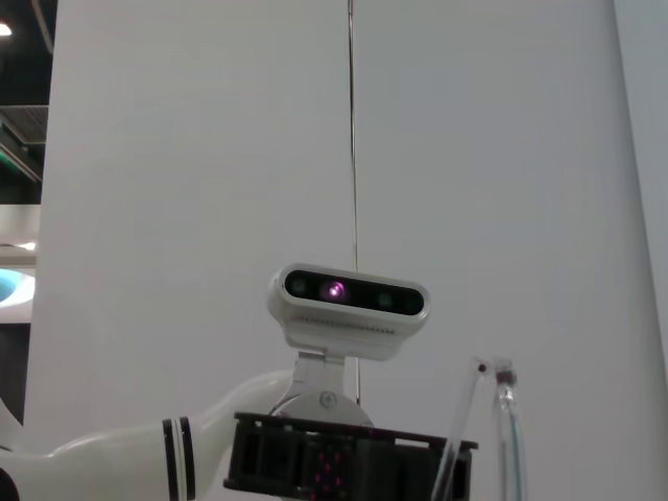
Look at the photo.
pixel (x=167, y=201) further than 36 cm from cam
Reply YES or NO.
YES
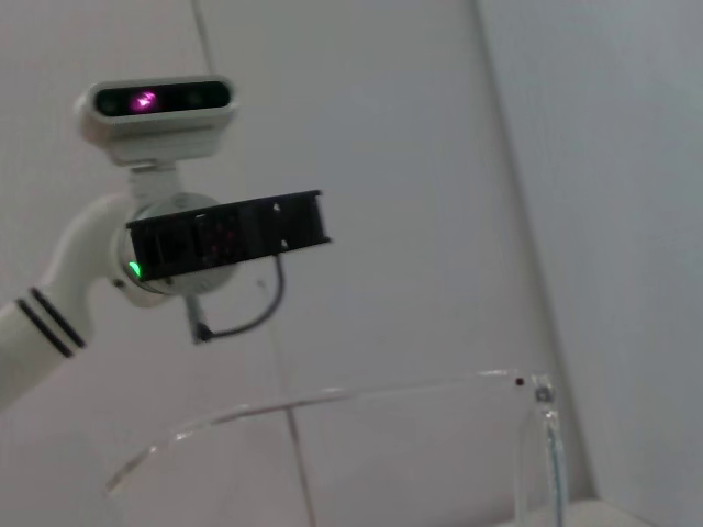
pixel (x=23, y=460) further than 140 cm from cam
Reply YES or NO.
NO
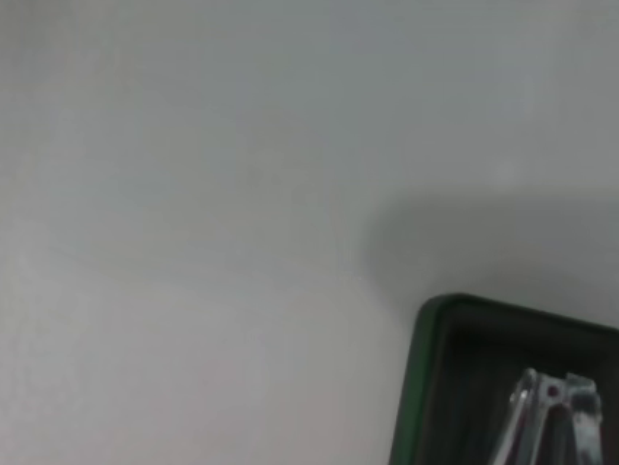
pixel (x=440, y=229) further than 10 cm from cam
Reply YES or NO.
YES
